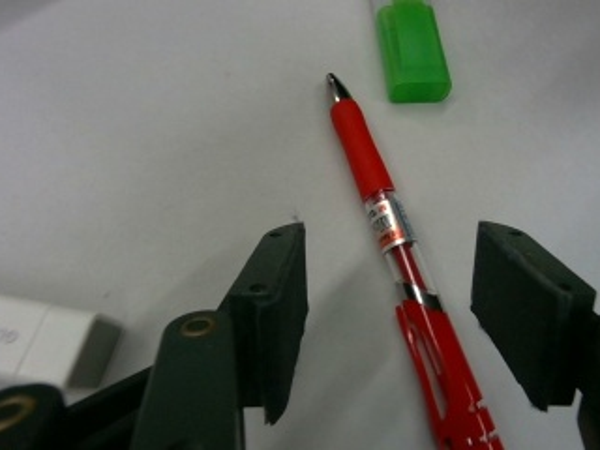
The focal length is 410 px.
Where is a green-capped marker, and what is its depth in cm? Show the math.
Position in the image: (415, 60)
Endpoints: (383, 54), (441, 45)
Apparent span = √((441 − 383)² + (54 − 45)²) = 59 px
True span ≈ 2.2 cm
Depth = focal length × true span ÷ apparent span = 410 × 2.2 ÷ 59 = 15.3 cm
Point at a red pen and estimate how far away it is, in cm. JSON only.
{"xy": [462, 424], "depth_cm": 11.0}
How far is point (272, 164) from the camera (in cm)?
14.7
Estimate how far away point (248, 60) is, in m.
0.17
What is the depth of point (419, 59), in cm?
15.3
